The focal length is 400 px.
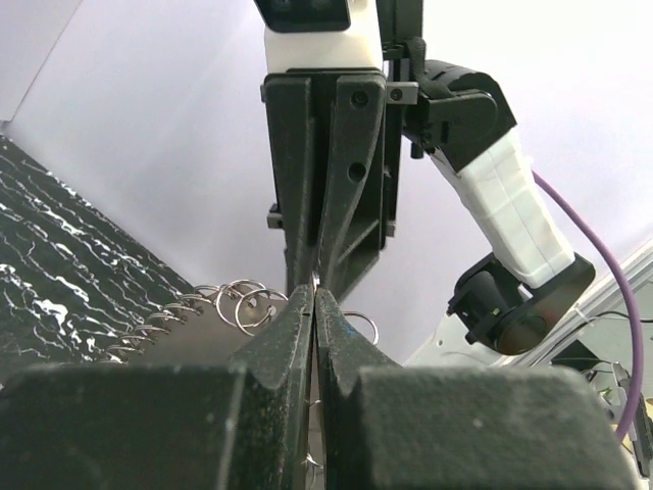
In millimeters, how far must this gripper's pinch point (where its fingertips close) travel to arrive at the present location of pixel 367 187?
81

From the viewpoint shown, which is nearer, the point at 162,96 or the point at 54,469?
the point at 54,469

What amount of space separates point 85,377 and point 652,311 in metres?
0.941

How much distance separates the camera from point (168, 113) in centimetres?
71.1

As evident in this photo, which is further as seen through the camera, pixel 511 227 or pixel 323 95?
pixel 511 227

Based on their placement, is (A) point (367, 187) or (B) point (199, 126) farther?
(B) point (199, 126)

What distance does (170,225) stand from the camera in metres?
0.767

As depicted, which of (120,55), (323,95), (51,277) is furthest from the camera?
(120,55)

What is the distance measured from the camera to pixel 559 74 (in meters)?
0.637

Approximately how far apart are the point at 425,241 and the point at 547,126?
0.277 metres

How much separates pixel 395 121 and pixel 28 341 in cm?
46.6

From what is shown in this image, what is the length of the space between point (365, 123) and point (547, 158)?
0.629 m

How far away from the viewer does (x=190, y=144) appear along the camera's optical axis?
2.367 ft

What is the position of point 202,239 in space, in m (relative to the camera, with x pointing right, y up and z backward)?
(-0.224, 0.017, -0.769)

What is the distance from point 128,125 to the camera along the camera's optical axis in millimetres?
724

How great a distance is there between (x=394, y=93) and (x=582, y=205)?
2.178 ft

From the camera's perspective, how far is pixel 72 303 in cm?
52.8

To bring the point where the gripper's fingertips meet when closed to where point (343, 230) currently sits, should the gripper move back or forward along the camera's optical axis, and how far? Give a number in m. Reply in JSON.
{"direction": "forward", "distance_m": 0.036}

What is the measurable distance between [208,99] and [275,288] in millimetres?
367

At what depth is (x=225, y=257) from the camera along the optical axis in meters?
0.775

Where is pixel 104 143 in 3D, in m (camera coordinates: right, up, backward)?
(-0.400, 0.195, -0.738)

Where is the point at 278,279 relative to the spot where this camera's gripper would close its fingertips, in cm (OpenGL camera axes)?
(-7.8, -4.2, -63.3)

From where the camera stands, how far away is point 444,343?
18.18 inches

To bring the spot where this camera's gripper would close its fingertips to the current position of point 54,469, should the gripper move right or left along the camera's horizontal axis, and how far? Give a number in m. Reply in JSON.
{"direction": "left", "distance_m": 0.017}

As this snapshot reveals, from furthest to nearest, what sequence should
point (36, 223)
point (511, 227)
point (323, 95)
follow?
1. point (36, 223)
2. point (511, 227)
3. point (323, 95)

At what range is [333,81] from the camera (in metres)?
0.190

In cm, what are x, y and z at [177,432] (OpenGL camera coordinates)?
(-1.1, -1.4, -3.0)
